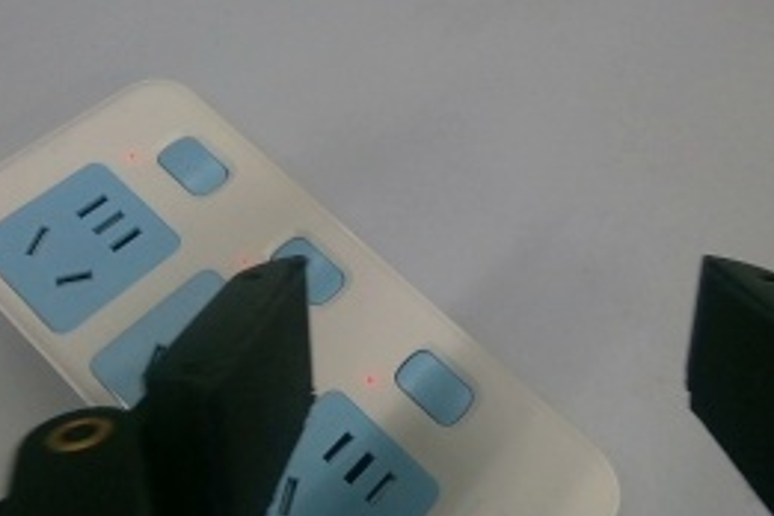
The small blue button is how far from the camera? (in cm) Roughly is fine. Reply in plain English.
The depth is 15 cm.
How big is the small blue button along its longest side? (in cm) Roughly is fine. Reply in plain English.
It's 2 cm long.
